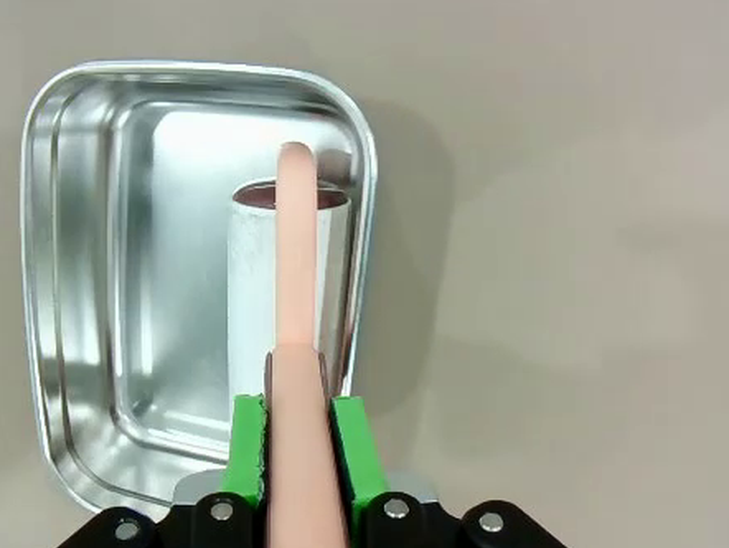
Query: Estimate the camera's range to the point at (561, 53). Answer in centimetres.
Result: I'd estimate 21.3 centimetres.
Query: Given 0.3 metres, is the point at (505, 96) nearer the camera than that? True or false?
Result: true
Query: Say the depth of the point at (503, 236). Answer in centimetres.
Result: It's 23.4 centimetres away.
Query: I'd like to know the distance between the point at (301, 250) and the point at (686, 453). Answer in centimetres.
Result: Looks like 21.1 centimetres.
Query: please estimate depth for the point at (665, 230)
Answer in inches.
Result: The point at (665, 230) sits about 8.8 inches away.
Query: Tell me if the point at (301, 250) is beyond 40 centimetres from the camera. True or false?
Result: false
